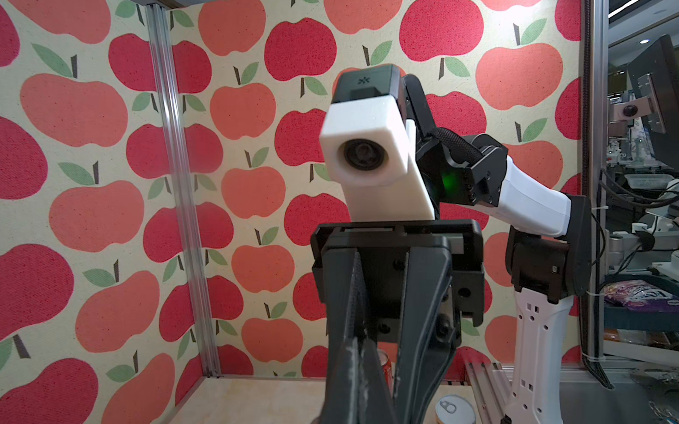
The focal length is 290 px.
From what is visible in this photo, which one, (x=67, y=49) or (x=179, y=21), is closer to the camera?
(x=67, y=49)

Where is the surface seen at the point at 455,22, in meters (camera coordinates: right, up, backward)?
(0.272, 0.414, -0.636)

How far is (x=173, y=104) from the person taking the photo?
81.3 centimetres

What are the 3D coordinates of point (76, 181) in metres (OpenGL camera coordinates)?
(-0.523, 0.059, -0.618)

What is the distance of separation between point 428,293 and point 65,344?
2.419ft

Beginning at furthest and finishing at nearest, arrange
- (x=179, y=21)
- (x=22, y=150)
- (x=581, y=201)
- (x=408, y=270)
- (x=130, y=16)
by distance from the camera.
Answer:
(x=179, y=21), (x=130, y=16), (x=22, y=150), (x=581, y=201), (x=408, y=270)

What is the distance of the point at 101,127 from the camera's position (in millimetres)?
663

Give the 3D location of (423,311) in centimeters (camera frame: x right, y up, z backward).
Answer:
(3.9, -4.2, -13.5)

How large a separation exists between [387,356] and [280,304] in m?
0.472

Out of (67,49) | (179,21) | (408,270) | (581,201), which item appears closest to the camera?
(408,270)

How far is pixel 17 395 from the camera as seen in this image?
1.732 ft

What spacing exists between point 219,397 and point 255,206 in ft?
1.509

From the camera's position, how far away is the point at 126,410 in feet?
2.312

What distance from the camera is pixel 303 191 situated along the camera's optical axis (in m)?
0.791

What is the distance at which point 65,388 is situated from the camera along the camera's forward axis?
1.953ft

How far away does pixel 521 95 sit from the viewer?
63.8 cm

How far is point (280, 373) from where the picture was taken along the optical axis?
913mm

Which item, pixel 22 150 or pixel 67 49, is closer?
pixel 22 150

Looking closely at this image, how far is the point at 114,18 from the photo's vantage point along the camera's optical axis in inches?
27.13

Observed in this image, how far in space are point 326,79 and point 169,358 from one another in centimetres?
78.5

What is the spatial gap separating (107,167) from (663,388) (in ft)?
4.291

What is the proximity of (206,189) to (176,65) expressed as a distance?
0.328 metres

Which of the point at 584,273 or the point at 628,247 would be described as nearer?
the point at 584,273
